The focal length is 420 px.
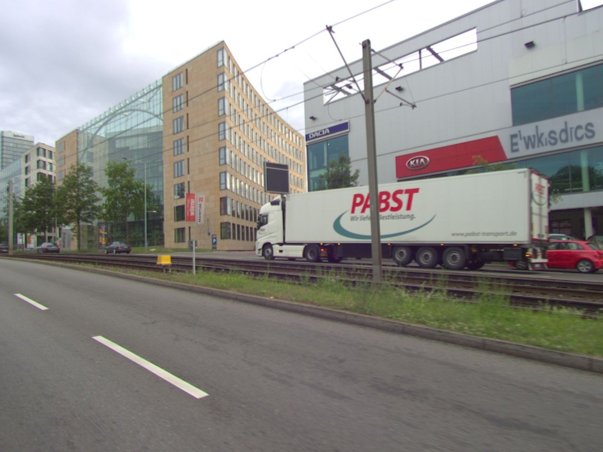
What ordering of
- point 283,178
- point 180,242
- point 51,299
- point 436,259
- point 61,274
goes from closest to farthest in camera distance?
point 51,299, point 61,274, point 436,259, point 283,178, point 180,242

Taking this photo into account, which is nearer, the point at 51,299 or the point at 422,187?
the point at 51,299

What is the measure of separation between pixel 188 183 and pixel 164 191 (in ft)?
23.0

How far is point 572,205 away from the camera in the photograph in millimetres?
17536

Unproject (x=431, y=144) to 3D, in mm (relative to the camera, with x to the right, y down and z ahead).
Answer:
(11545, -7074, 37396)

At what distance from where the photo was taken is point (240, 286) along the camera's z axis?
31.8 feet

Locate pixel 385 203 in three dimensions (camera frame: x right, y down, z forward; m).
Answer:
(4.13, -1.05, 20.58)

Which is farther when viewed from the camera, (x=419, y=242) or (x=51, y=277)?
(x=419, y=242)

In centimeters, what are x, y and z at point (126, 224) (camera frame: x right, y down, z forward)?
(-2337, -11, 5553)

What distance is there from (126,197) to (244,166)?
19.3m

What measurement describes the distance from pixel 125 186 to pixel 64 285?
1769 inches

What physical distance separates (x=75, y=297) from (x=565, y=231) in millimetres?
16919

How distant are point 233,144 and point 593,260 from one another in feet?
170

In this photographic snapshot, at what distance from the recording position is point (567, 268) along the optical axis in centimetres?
1831

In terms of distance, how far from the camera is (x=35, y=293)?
10369 millimetres

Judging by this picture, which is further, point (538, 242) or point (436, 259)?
point (436, 259)

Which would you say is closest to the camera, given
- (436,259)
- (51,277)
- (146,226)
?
(51,277)

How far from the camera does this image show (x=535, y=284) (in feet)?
39.1

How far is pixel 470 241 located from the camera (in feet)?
58.0

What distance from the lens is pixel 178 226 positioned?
6574 centimetres

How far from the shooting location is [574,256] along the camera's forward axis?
1812 centimetres

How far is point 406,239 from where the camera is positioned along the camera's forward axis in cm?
1970

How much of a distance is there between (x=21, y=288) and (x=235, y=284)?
6.49 metres
